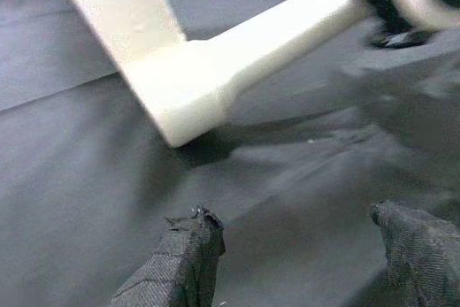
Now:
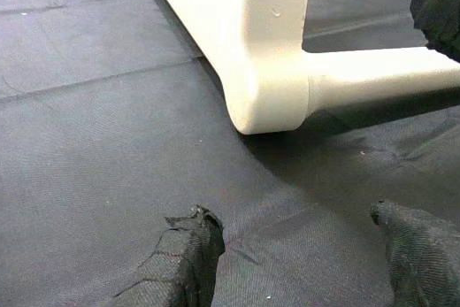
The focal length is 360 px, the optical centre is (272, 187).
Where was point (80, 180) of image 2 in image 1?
[15, 210]
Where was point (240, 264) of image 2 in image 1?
hidden
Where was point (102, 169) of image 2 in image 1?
[39, 194]
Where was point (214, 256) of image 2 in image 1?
on the gripper
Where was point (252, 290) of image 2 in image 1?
hidden
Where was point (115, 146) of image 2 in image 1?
[52, 168]
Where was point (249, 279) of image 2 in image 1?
hidden
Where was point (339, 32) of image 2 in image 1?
hidden
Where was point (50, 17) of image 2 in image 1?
out of view
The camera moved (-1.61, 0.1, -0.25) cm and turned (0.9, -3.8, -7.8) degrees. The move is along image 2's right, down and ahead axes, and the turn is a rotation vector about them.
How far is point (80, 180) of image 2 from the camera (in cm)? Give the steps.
In image 1: (15, 210)
Lens distortion: small
Without the rotation = (15, 210) rotated by (-0.9, 3.8, 7.8) degrees = (48, 183)
Parallax in x = 48 - 80 = -32 px
Pixels from centre = 48 - 272 = -224 px
Depth = (focal length * move right - pixels from centre * move ahead) / parallax = (360 * (-1.61) - (-224) * (-0.25)) / (-32) = (-579.6 - 56) / (-32) = -635.6 / (-32) = 19.9 cm
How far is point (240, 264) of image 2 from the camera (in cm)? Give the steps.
In image 1: hidden, so can't triangulate
Depth ≈ 16.9 cm
